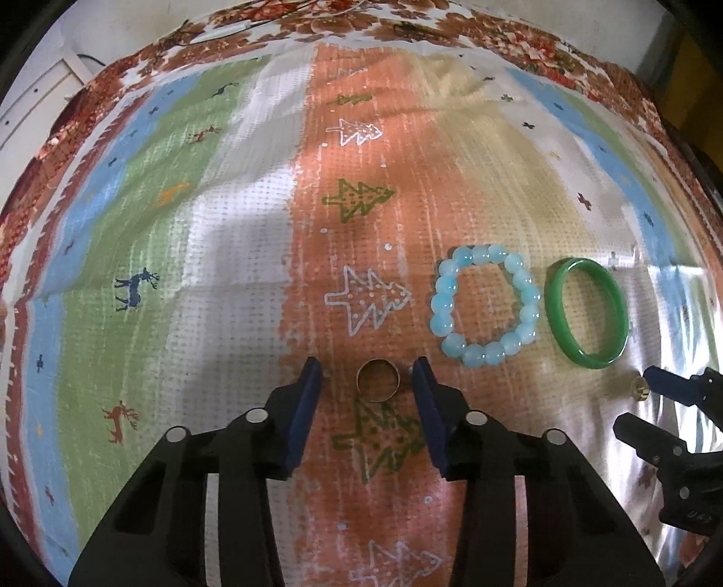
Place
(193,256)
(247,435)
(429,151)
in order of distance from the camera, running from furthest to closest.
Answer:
(429,151) → (193,256) → (247,435)

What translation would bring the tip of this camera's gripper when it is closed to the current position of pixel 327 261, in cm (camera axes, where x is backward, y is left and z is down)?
(-1.1, 2.0, -5.4)

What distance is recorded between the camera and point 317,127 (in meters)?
0.188

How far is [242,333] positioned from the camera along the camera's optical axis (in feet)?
0.400

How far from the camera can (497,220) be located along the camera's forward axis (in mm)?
156

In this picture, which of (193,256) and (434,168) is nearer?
(193,256)

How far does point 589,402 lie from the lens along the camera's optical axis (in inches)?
4.45

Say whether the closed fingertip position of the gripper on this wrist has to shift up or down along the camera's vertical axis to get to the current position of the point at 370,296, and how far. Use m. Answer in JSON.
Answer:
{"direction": "up", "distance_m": 0.036}

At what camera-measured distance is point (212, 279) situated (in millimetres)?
132

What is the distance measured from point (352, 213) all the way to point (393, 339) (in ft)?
0.248

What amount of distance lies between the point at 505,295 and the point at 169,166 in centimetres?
26.7

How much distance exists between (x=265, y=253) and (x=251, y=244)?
0.011m

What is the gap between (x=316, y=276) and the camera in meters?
0.137

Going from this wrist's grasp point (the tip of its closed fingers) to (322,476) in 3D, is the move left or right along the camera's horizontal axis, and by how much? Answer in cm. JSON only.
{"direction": "left", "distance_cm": 1.8}

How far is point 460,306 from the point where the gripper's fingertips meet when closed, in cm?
5.6

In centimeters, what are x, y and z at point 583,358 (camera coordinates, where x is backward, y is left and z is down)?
(-12.0, -12.4, 3.5)

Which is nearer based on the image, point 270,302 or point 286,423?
point 286,423

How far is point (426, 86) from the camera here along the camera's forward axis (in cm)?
23.4

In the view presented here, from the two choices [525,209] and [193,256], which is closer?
[193,256]

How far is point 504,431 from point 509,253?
11.1cm

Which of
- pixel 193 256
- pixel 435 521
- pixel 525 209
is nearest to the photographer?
pixel 435 521

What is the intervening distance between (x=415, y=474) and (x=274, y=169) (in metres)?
0.195

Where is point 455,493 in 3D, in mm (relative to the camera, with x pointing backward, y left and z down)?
(-97, -40, 87)

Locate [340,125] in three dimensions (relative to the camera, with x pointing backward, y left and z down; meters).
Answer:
(-0.190, 0.021, -0.137)

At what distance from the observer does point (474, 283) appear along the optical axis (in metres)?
0.139

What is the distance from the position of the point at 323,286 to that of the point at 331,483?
92 millimetres

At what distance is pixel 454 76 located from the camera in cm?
25.3
